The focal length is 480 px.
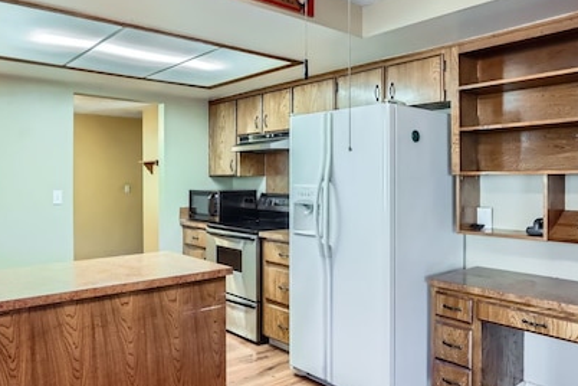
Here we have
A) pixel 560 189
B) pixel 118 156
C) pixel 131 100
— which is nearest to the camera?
pixel 560 189

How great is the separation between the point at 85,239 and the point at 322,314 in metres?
4.50

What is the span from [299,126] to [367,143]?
60cm

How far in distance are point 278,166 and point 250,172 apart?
278 mm

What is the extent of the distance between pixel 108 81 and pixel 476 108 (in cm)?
286

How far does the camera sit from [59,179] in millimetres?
4012

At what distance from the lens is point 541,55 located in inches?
108

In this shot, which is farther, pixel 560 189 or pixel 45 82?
pixel 45 82

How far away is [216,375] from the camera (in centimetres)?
221

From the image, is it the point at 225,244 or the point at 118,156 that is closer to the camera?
the point at 225,244

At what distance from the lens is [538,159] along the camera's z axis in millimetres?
2778

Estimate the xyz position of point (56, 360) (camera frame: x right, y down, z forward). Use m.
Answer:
(-0.85, 0.62, 1.80)

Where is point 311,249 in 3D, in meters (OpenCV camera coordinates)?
(0.14, 0.36, 3.03)

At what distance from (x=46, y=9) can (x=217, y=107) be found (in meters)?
2.56

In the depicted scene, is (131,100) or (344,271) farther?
(131,100)

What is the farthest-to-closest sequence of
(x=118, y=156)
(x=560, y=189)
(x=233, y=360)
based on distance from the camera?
(x=118, y=156) > (x=233, y=360) > (x=560, y=189)

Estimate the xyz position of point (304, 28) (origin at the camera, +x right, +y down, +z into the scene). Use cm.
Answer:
(9, -90, 265)

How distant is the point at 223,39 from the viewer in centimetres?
287

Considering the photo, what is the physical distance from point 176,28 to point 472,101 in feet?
5.93

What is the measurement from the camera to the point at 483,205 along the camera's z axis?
10.0 ft

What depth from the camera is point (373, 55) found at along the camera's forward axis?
322 cm

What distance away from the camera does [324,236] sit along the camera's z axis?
2902mm

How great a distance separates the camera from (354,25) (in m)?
2.79
